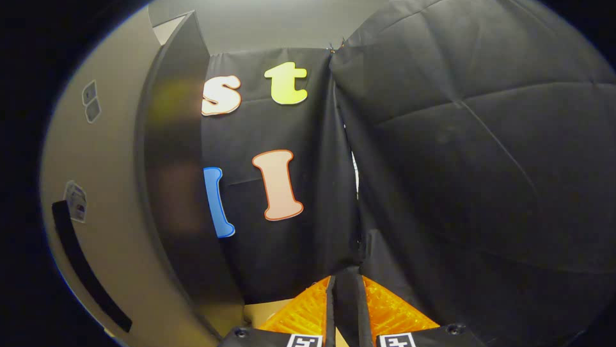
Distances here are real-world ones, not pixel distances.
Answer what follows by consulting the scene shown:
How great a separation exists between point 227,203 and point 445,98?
32.14 inches

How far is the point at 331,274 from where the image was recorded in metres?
0.865

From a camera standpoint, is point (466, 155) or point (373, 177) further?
point (373, 177)

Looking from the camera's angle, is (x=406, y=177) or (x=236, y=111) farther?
(x=236, y=111)

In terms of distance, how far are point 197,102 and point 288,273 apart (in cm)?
84.7

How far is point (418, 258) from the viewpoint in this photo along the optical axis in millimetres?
527

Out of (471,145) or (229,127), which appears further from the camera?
(229,127)

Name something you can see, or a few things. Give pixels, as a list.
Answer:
- dark handle [87,271]

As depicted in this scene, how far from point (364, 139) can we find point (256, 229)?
59.0 centimetres

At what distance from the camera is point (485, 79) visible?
24.5 centimetres

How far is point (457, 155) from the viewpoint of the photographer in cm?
35.4

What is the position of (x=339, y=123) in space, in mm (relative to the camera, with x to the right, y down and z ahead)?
(134, -255, 894)

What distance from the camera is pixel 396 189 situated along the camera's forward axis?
602 millimetres

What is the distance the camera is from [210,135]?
0.775 meters

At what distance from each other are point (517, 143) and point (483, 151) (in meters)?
0.079

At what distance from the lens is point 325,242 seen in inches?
34.52

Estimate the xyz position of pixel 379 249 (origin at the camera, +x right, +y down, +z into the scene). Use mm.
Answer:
(289, 359, 766)

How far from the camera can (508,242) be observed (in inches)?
9.17
